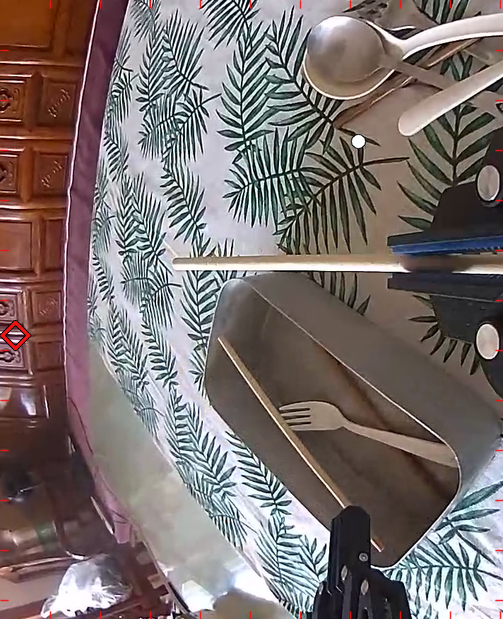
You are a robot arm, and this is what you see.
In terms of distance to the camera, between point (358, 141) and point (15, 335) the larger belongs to point (15, 335).
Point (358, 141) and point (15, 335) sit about 61 inches from each other.
